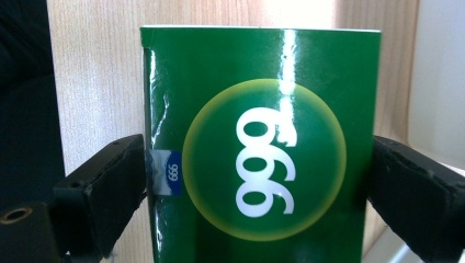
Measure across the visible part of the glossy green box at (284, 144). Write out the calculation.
Actual size: about 7.3 cm
Opposite edges: (147, 144), (371, 144)
Size in the image = 371 - 147 = 224 px
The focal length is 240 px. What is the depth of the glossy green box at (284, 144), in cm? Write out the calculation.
Distance from the camera = focal length * actual size / size in the image = 240 * 7.3 / 224 = 7.8 cm
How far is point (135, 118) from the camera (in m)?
0.147
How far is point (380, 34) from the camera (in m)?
0.074
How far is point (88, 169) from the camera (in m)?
0.067
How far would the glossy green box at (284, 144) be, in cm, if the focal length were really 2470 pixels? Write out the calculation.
Distance from the camera = focal length * actual size / size in the image = 2470 * 7.3 / 224 = 80.5 cm
